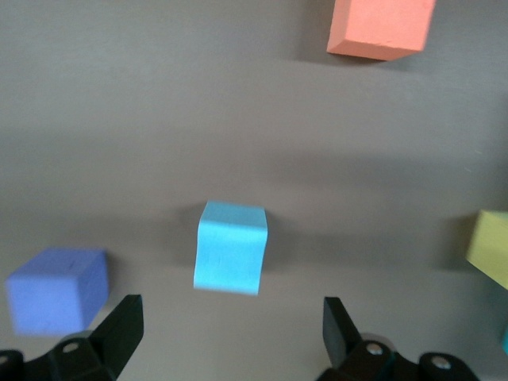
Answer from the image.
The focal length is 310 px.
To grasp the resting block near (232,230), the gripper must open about 2.3 inches.
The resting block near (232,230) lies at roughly 10.4 inches from the camera.
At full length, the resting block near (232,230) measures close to 3.2 inches.
